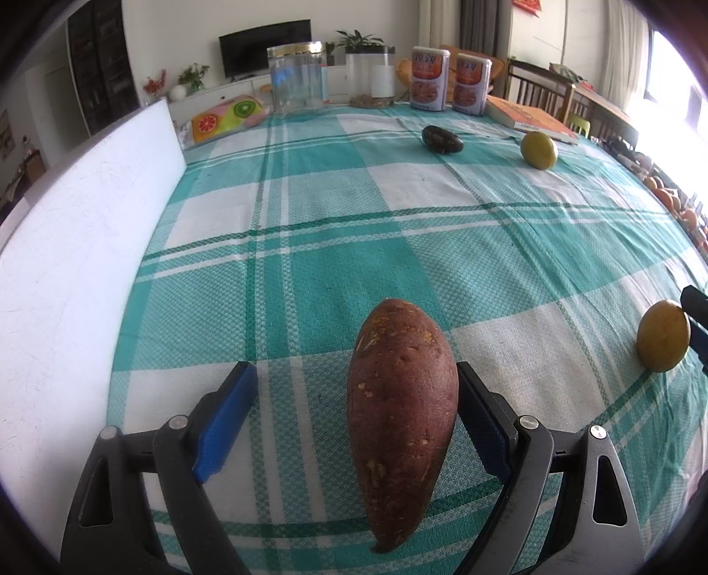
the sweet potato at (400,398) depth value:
7.5 centimetres
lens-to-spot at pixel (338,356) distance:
12.3 centimetres
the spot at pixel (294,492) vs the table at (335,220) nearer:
the spot at pixel (294,492)
